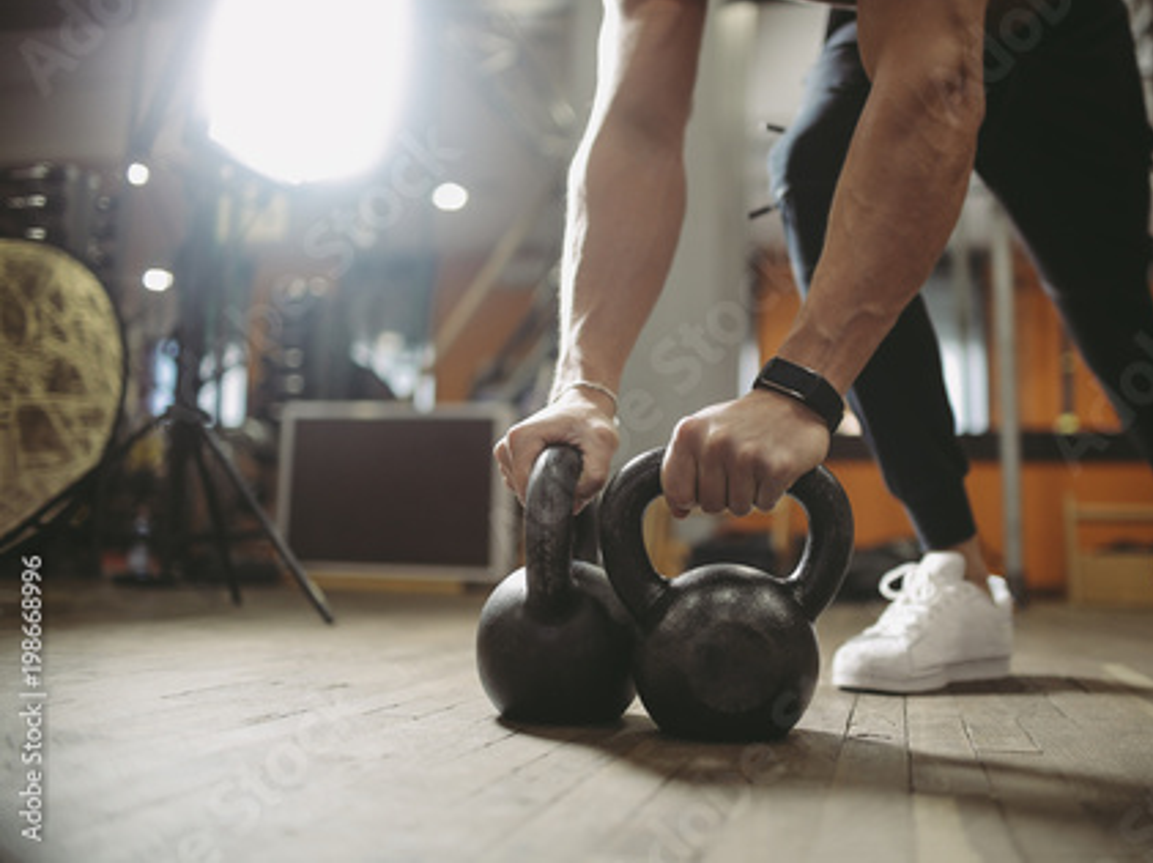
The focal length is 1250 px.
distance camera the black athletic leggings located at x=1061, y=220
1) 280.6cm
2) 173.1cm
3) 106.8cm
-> 2)
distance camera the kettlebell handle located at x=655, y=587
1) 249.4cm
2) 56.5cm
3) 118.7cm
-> 3)
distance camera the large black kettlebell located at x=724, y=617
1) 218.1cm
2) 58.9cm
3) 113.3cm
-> 3)
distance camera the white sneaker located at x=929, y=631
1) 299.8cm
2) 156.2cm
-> 2)
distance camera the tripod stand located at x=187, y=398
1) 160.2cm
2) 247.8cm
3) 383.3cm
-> 2)
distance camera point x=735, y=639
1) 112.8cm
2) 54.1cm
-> 1)
